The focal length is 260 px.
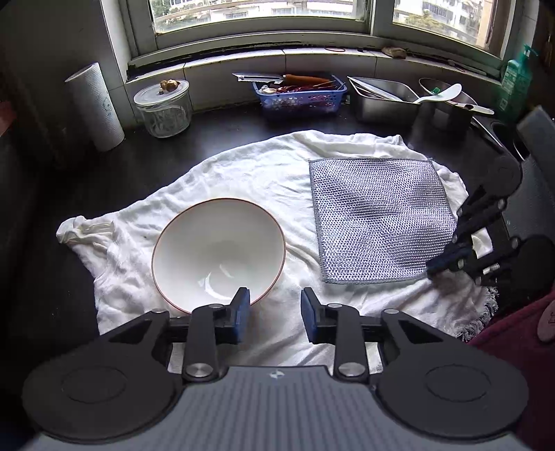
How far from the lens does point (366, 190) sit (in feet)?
1.054

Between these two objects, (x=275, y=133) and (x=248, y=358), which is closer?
(x=248, y=358)

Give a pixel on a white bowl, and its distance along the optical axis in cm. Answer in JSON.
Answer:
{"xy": [219, 252], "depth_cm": 24.9}

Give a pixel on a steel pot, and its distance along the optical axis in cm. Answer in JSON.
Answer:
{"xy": [447, 104], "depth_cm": 38.9}

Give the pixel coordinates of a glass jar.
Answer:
(163, 108)

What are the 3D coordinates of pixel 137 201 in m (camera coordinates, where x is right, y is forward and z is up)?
(-0.201, 0.339, 0.044)

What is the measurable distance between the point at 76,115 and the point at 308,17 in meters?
0.535

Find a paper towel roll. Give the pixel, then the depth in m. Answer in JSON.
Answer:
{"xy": [95, 108], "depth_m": 0.361}

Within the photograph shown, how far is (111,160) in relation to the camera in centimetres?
40.9

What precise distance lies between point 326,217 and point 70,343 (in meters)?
0.348

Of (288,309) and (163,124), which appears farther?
(163,124)

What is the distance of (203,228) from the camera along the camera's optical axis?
0.801ft

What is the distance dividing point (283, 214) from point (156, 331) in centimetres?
24.5

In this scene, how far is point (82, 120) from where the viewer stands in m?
0.370

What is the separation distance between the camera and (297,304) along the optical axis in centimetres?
24.4

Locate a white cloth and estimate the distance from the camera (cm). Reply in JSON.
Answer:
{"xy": [264, 173], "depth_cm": 35.6}

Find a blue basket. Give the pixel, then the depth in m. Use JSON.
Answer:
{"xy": [300, 94], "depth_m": 0.402}

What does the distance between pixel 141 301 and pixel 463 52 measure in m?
0.916

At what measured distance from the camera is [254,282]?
23.4 centimetres

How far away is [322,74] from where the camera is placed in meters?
0.467

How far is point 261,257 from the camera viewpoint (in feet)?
0.787

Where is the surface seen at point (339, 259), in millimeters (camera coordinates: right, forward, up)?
(68, 269, -30)

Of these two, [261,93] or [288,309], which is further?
[261,93]
